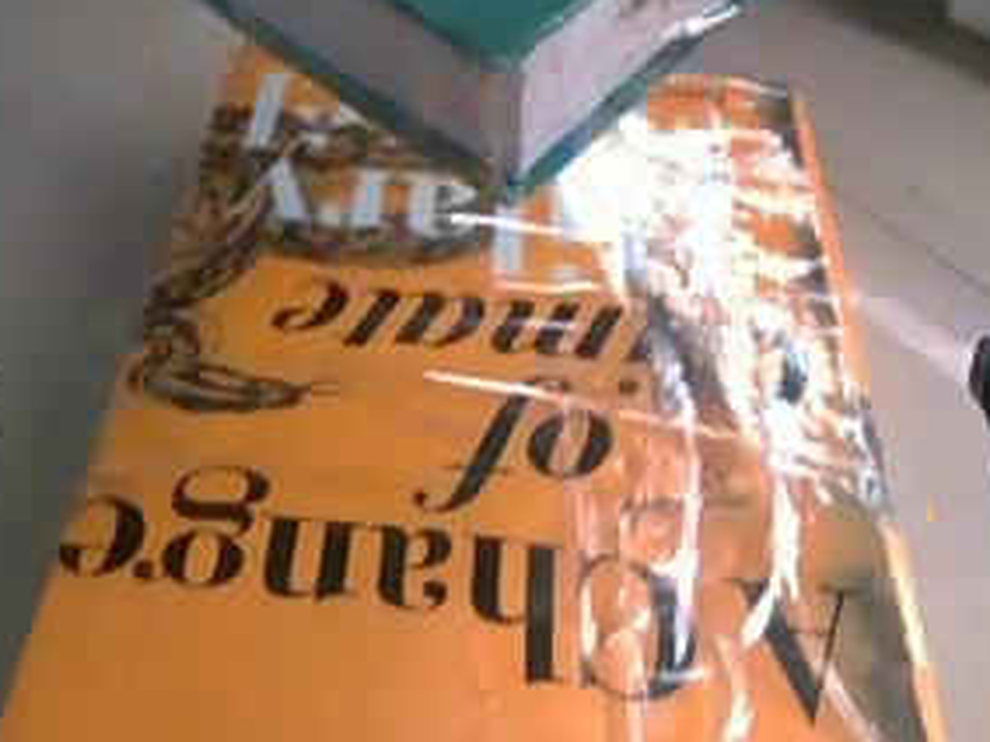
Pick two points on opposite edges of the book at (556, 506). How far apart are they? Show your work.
True size ≈ 14.8 cm
Edges: (95, 463), (893, 538)
Apparent size = √((893 - 95)² + (538 - 463)²) = 802 px
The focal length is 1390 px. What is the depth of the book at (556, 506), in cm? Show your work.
Distance from the camera = focal length · true size / apparent size = 1390 · 14.8 / 802 = 25.7 cm
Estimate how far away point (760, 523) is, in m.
0.255
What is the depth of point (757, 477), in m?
0.263
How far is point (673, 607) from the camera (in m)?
0.240
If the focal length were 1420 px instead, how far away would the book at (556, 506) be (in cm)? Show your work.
Distance from the camera = focal length · true size / apparent size = 1420 · 14.8 / 802 = 26.2 cm
